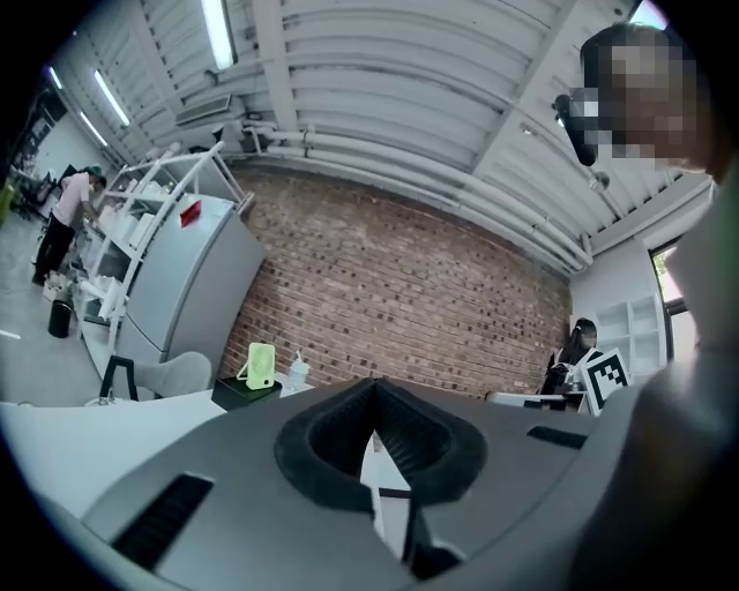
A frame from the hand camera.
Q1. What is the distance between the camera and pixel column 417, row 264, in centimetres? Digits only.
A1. 139.9

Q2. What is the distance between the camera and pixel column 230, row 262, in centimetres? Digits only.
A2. 86.8

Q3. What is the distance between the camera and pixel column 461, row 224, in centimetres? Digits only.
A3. 158.3

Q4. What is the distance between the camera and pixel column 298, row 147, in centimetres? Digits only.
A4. 134.8

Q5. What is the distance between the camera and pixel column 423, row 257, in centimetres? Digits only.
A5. 142.3

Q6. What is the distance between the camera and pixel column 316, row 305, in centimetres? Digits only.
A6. 122.5

